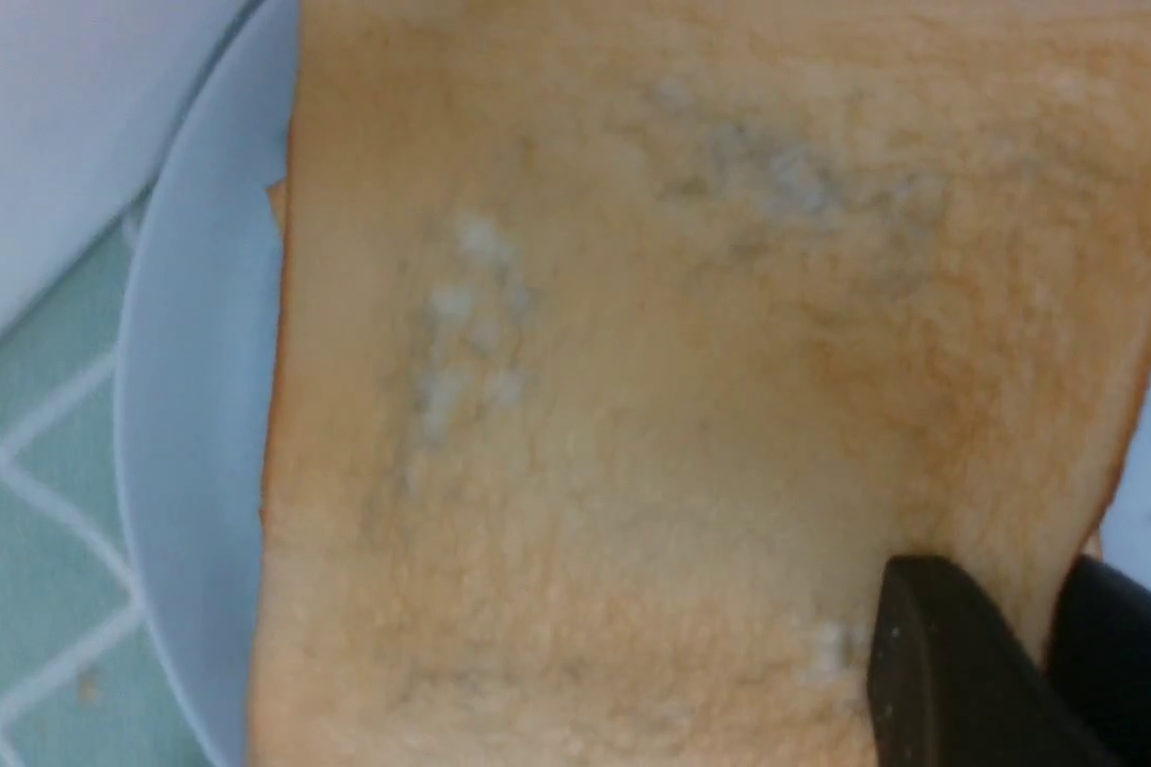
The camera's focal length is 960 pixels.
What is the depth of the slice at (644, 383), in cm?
10.6
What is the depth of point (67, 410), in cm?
17.3
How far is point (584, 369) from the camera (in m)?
0.108
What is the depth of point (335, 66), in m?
0.107
